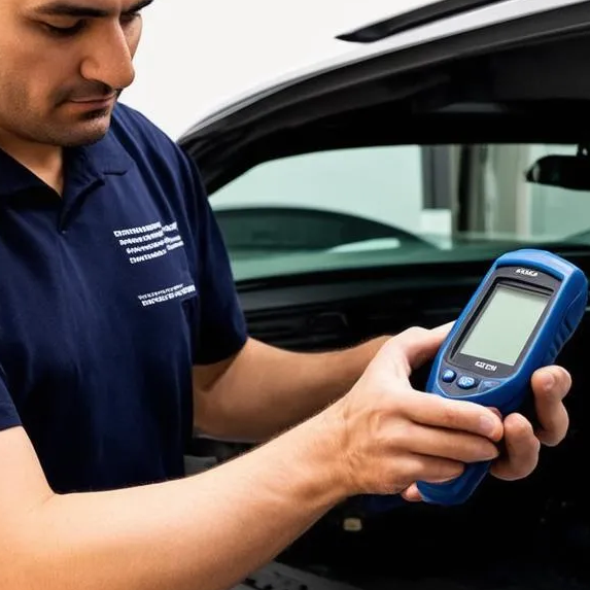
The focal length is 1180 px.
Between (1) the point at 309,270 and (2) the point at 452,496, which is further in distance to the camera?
(1) the point at 309,270

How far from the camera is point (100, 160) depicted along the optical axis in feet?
3.71

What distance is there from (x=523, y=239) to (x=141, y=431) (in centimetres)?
148

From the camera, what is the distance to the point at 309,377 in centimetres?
126

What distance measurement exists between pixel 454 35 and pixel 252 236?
132cm

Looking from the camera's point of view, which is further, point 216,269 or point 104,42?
point 216,269

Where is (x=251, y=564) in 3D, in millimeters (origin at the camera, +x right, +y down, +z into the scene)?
(-31, 193, 840)

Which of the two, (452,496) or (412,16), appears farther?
(412,16)

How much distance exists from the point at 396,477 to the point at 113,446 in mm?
359

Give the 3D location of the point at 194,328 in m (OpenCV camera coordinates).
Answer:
(-0.10, 0.04, 1.22)

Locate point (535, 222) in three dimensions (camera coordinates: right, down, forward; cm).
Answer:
(51, -15, 249)

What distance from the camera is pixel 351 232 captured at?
2418 mm

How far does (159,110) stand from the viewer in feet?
10.3

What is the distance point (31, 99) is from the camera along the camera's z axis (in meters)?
0.97

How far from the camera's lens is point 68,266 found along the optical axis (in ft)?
3.40

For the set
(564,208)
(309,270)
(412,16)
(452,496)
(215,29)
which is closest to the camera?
(452,496)

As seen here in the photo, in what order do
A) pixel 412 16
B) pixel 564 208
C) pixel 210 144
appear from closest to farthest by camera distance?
1. pixel 412 16
2. pixel 210 144
3. pixel 564 208

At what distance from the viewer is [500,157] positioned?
238 centimetres

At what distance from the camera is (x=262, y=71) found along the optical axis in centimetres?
325

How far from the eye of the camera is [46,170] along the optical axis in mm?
1078

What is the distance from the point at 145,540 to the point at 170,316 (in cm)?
34

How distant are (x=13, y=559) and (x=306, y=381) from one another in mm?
503

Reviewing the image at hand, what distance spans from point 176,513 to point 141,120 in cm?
56
